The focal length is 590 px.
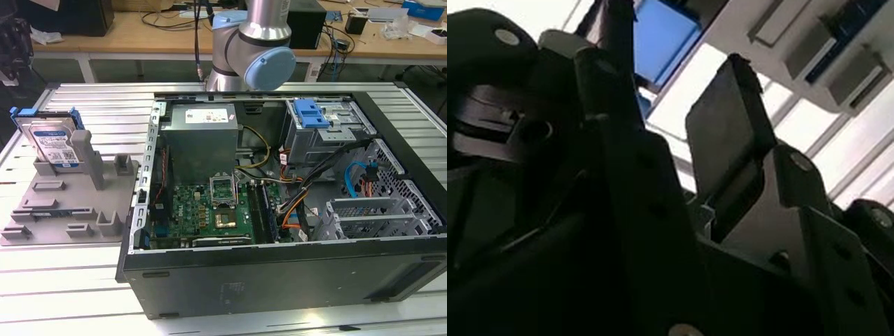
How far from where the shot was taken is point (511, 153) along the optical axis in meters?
0.111

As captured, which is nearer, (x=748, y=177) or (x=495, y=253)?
(x=495, y=253)

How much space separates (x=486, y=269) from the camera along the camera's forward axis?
74 millimetres

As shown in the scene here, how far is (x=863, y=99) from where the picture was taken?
1.206 ft

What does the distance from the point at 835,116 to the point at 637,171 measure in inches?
13.58

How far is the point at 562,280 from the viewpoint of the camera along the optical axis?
0.255 feet

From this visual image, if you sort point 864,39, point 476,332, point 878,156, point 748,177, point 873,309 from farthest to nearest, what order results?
point 878,156, point 864,39, point 748,177, point 873,309, point 476,332

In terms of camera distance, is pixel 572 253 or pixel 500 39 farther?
pixel 500 39

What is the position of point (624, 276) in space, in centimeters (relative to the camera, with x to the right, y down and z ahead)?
(-0.6, 1.3, 7.3)

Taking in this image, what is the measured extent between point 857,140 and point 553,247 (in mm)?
375

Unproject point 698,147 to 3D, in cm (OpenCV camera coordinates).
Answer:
(0.7, -0.6, 15.4)

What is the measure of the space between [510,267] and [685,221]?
0.025 meters

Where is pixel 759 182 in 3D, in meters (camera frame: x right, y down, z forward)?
(0.019, 0.003, 0.128)

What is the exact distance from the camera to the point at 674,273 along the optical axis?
0.251 feet

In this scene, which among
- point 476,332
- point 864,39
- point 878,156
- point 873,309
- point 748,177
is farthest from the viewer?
point 878,156

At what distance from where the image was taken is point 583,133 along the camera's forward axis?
0.097m

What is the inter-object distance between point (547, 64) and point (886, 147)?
0.363 m

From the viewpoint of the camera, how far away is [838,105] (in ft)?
1.211

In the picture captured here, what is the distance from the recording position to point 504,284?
73 millimetres

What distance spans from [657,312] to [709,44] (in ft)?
1.008

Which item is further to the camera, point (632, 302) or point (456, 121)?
point (456, 121)

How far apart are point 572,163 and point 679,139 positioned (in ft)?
1.051

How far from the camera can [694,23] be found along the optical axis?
187 mm
